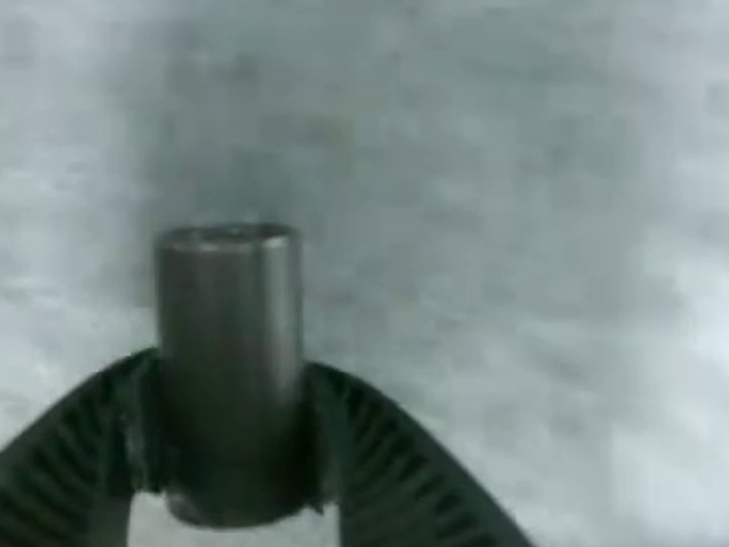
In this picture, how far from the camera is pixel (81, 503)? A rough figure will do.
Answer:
10 cm from the camera.
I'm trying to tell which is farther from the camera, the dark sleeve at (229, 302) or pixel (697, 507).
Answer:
Pixel (697, 507) is the more distant one.
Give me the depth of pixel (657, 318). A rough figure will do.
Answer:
The depth is 15 cm.
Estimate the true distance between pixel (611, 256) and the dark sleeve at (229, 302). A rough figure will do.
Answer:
Best guess: 6 cm.
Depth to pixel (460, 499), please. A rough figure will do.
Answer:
10 cm.
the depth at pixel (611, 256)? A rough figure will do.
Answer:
About 15 cm.
